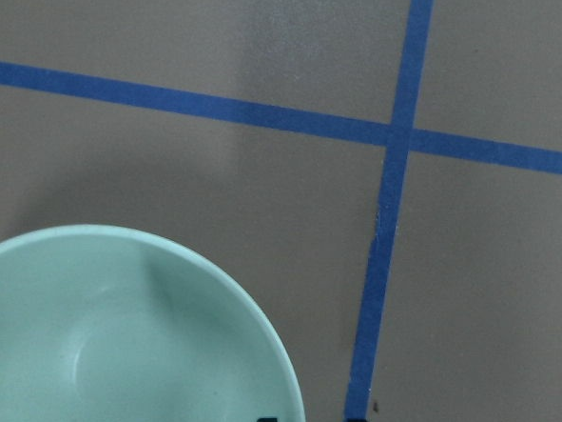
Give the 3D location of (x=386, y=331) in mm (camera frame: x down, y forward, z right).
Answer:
(54, 198, 47)

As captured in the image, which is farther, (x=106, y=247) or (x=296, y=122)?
(x=296, y=122)

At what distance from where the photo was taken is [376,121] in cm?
19.7

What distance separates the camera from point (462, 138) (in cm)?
19.8

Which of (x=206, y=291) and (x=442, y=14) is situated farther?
(x=442, y=14)

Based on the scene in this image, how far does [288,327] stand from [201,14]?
0.145 meters

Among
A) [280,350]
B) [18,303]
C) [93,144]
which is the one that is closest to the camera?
[280,350]

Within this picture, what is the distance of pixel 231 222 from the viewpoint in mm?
195

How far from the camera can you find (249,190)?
0.195 meters

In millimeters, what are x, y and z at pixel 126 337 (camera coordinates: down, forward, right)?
(55, 189, -66)

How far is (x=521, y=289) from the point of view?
200mm

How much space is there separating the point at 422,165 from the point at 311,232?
58 millimetres

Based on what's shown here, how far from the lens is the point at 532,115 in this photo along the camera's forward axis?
19.9 cm

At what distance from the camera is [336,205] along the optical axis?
0.197 m

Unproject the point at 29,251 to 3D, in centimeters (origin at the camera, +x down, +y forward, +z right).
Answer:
(1.3, 14.0, -8.1)

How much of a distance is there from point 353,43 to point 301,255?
0.098m

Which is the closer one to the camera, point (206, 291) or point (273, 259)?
point (206, 291)

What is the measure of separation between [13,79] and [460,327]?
0.749 ft

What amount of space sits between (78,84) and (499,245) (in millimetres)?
202

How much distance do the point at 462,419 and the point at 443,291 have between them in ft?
0.190

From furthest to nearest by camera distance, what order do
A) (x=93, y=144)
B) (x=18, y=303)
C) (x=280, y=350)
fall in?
1. (x=93, y=144)
2. (x=18, y=303)
3. (x=280, y=350)

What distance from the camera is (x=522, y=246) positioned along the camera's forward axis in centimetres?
19.9

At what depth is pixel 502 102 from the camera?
0.651ft
